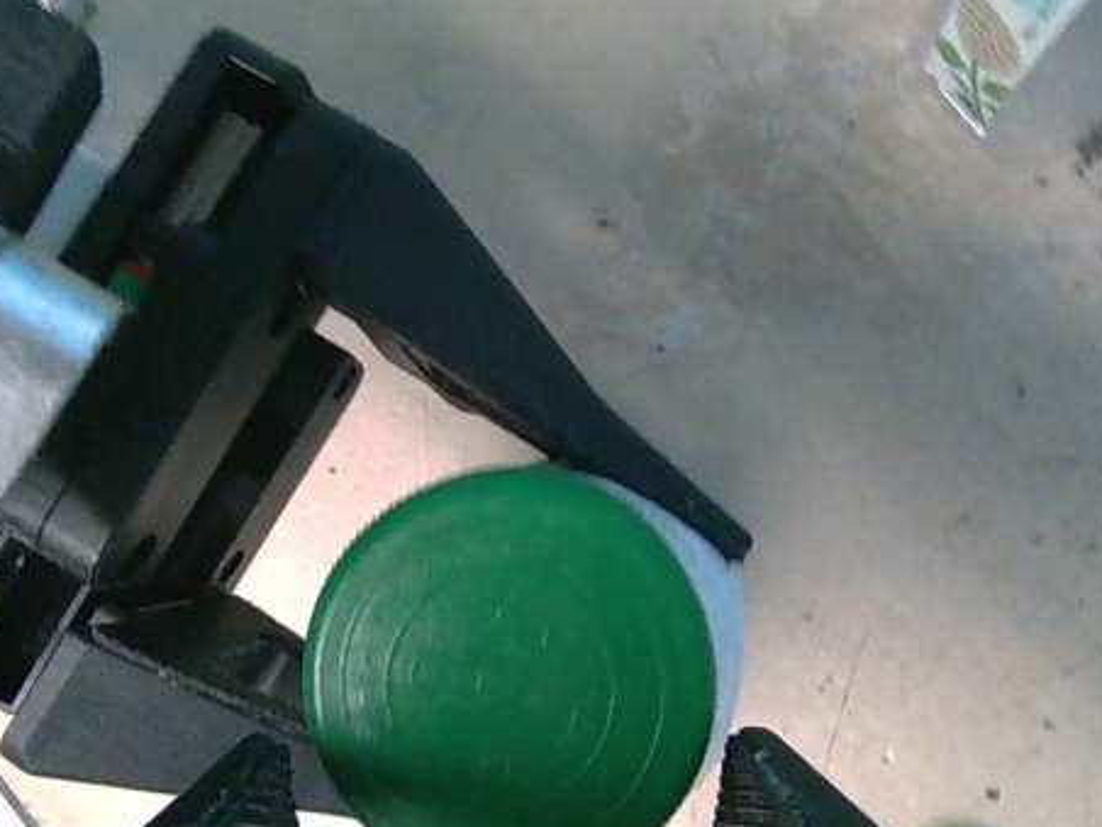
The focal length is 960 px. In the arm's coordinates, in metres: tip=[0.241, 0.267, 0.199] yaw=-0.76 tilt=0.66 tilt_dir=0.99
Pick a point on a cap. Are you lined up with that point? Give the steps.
Cap: pixel (513, 672)
Spot straight below the gripper: (505, 781)
Gap right in the picture ≈ 0.002 m
Gap up in the picture ≈ 0.011 m
Picture right, in the arm's axes = (cos(yaw), sin(yaw)) = (cos(-0.76), sin(-0.76)) = (0.725, -0.689)
Picture up, in the arm's axes = (-sin(yaw), cos(yaw)) = (0.689, 0.725)
Move = gap right · picture right + gap up · picture up = 0.002 · (0.725, -0.689) + 0.011 · (0.689, 0.725) = (0.009, 0.007) m
Target = tip + move = (0.241, 0.267) + (0.009, 0.007) = (0.250, 0.274) m
Distance to move = √(0.009² + 0.007²) = 0.011 m
Lined up (within 0.02 m)? 0.011 < 0.02, so yes
